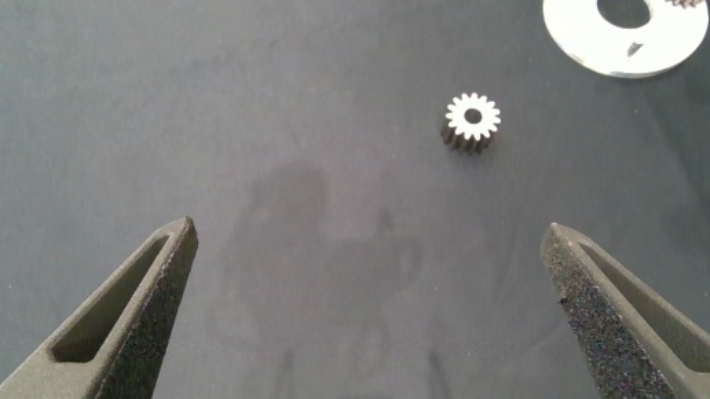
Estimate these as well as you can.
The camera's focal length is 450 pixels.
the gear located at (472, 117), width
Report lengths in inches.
1.6 in
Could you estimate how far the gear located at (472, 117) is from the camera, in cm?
36.5 cm
